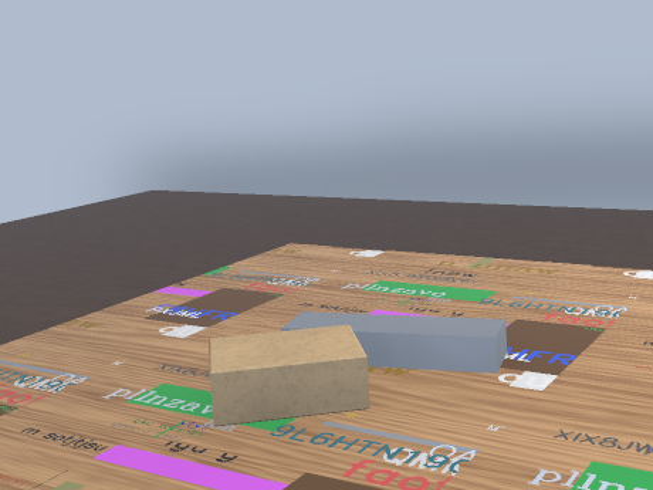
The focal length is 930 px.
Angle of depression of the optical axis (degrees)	12 degrees
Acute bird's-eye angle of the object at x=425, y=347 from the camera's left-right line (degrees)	20 degrees
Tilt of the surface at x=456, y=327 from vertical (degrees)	90 degrees
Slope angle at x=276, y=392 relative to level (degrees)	90 degrees
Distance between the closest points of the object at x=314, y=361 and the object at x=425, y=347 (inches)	0.4 inches
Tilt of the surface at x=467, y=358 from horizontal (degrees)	90 degrees
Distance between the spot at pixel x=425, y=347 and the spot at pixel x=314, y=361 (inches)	2.8 inches
